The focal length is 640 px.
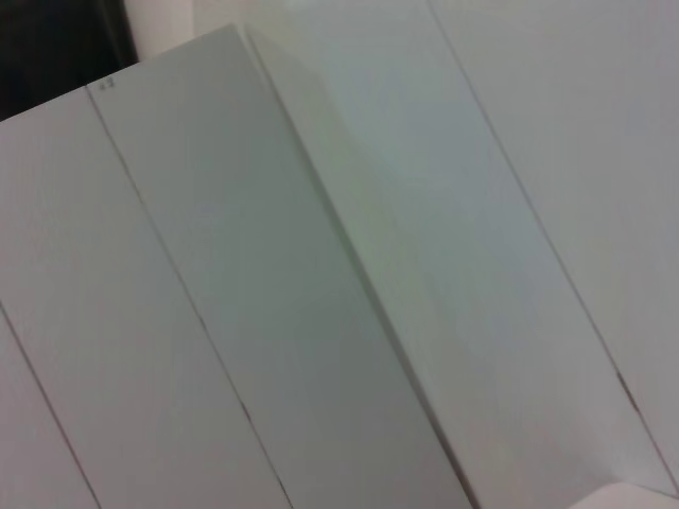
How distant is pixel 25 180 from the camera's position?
140.6cm

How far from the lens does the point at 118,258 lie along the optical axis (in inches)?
55.67

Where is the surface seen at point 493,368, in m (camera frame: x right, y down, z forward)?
(0.214, 0.163, 0.937)

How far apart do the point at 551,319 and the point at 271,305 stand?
821 mm

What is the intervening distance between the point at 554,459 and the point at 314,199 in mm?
785

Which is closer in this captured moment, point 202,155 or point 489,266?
point 489,266

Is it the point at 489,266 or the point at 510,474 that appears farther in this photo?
the point at 510,474

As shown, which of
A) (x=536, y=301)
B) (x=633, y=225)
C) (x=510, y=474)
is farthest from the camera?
(x=510, y=474)

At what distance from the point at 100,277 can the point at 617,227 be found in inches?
45.46

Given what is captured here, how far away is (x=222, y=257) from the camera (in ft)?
4.698

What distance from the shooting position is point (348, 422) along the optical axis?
142.6 centimetres

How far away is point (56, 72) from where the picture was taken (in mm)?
3535

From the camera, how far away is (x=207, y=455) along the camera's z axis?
140.2 cm

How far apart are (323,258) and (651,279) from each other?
96.0cm

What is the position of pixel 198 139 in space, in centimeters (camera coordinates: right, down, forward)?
(-33.1, -26.3, 144.3)

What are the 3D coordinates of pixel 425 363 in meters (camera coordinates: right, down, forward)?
(0.157, 0.211, 1.272)

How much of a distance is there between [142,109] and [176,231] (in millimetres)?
282

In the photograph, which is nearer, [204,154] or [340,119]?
[340,119]

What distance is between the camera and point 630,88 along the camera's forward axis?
46.8 centimetres

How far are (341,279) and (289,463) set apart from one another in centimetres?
42.0

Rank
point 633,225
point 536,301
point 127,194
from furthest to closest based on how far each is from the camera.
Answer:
1. point 127,194
2. point 536,301
3. point 633,225

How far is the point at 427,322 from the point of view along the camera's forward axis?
44.86 inches

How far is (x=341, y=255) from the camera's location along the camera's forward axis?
1449mm
